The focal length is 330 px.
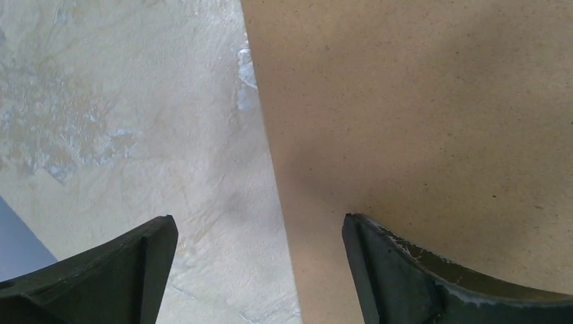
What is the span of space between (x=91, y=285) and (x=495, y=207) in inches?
6.65

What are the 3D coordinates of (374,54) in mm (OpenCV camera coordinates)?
(39, -48, 149)

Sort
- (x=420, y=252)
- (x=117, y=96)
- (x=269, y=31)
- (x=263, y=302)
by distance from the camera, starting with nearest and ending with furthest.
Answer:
1. (x=420, y=252)
2. (x=269, y=31)
3. (x=117, y=96)
4. (x=263, y=302)

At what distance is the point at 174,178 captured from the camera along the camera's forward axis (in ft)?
0.633

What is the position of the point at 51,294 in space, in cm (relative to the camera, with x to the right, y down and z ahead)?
(-5.1, 2.9, 6.9)

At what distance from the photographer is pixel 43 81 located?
0.610 ft

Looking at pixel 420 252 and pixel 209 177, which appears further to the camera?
pixel 209 177

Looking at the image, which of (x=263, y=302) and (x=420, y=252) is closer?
(x=420, y=252)

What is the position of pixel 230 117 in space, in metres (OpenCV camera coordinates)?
(-0.030, -0.023, 0.174)

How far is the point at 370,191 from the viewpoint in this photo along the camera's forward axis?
170mm

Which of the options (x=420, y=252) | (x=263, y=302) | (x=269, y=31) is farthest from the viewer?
(x=263, y=302)

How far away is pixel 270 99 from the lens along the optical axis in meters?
0.166

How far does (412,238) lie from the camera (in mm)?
172

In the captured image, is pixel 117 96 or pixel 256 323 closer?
pixel 117 96

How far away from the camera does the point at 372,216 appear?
17.4cm

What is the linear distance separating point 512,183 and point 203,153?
0.155 m

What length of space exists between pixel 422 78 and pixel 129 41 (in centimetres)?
14.5

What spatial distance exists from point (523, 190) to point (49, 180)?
271 millimetres

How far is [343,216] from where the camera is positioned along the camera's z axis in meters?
0.179

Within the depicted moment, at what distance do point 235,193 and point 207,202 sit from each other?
1.9 centimetres

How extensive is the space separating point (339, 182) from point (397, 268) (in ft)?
0.253

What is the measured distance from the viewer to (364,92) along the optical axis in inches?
6.09

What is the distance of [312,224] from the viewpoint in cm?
18.5
